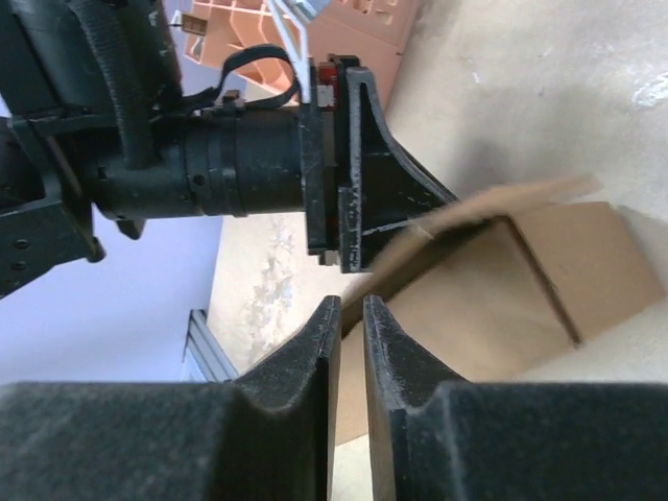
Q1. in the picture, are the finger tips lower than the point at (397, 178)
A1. Yes.

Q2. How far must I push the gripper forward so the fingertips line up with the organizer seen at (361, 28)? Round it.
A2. Still 26 cm.

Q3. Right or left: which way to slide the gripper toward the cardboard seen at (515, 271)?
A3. Hmm, right.

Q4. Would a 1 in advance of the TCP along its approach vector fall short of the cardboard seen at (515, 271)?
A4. No

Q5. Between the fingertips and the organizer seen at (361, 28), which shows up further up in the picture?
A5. In the picture, the organizer seen at (361, 28) appears further up.

